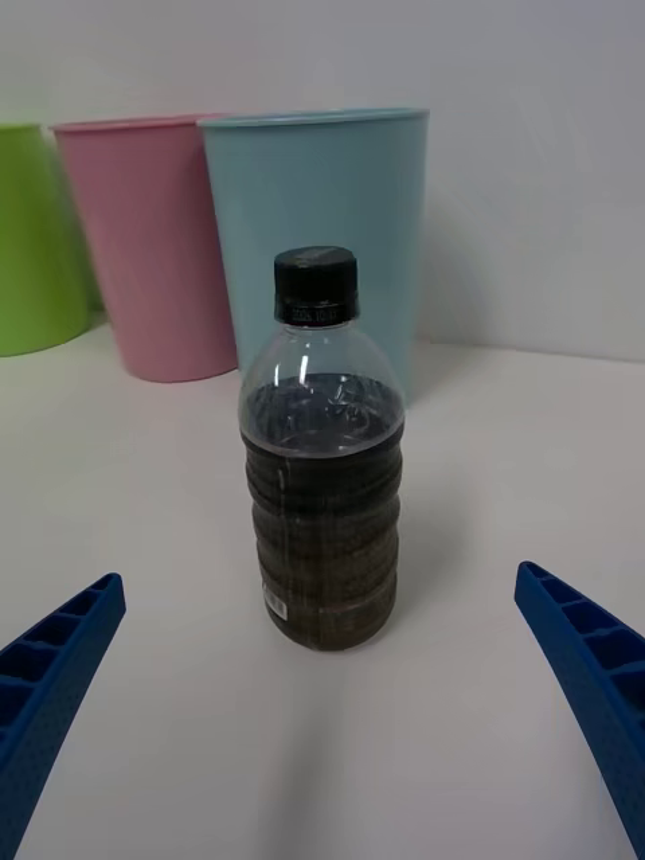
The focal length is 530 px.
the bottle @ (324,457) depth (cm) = 20
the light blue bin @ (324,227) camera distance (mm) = 341
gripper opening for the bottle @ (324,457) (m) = 0.06
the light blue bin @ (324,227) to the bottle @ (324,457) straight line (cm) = 20
